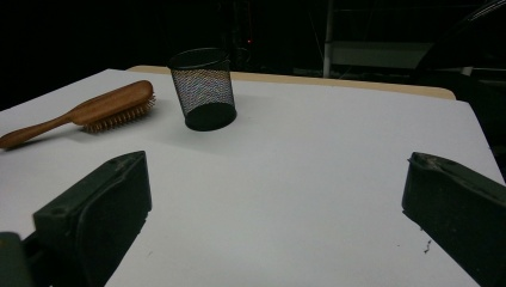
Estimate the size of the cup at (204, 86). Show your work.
Actual size ≈ 12.7 cm
Edge pixels: (195, 49), (215, 129)
Size in pixels = √((215 - 195)² + (129 - 49)²) = 82 px
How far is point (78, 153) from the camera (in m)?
0.367
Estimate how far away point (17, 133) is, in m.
0.388
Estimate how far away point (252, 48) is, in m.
2.154
